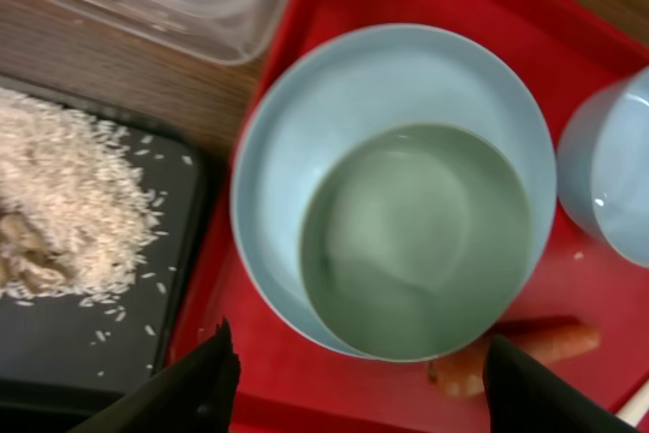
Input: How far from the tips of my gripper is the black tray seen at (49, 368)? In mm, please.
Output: 210 mm
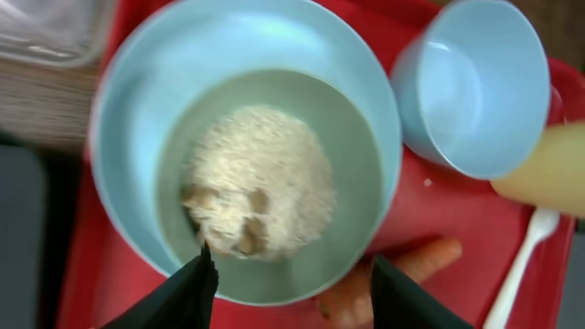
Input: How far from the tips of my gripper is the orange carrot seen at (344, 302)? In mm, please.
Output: 112 mm
